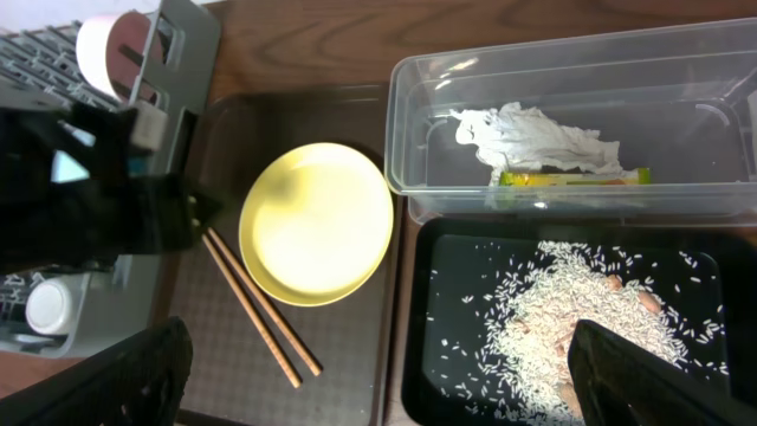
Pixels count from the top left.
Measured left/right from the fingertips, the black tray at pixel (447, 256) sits 3in right.
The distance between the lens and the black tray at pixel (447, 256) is 16in.
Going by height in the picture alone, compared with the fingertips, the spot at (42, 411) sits lower.
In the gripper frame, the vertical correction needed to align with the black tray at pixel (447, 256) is 5in down.
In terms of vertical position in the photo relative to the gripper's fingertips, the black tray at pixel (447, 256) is further up.
